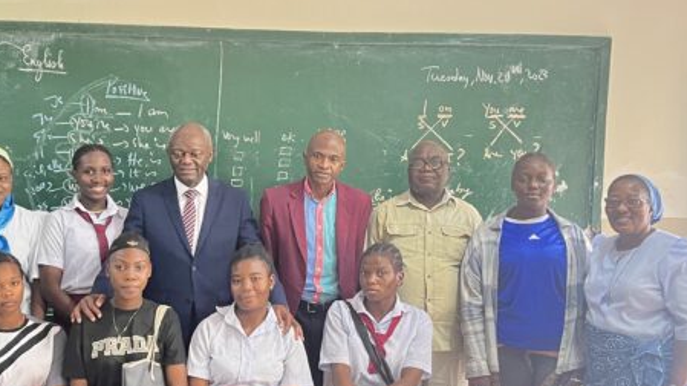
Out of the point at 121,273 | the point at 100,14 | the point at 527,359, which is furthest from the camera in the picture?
the point at 100,14

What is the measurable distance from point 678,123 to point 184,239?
241 cm

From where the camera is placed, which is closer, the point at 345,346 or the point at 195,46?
the point at 345,346

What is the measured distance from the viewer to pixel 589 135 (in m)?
3.62

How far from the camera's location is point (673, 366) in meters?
2.71

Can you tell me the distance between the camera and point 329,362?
8.66 ft

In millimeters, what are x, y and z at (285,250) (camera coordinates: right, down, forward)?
(-230, 225, 2908)

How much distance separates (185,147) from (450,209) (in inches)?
42.2

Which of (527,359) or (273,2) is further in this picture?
(273,2)

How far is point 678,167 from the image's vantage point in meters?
3.68

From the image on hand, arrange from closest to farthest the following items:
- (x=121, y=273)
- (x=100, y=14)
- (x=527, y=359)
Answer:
(x=121, y=273)
(x=527, y=359)
(x=100, y=14)

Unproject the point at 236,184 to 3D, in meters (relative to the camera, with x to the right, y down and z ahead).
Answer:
(-0.50, -0.04, 3.48)

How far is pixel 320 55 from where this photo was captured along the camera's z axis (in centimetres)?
351

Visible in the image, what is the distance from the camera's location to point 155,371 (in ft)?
7.99

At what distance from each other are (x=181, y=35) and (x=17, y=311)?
1.54m

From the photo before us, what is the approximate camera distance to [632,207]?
273 centimetres

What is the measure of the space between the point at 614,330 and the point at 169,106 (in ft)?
6.92

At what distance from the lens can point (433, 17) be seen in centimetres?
356

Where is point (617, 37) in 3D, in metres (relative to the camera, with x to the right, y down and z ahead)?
(1.28, -0.72, 3.65)

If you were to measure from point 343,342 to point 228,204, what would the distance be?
67 centimetres

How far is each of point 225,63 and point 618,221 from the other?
5.98 ft

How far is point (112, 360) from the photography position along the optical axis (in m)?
2.40

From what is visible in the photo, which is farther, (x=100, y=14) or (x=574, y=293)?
(x=100, y=14)
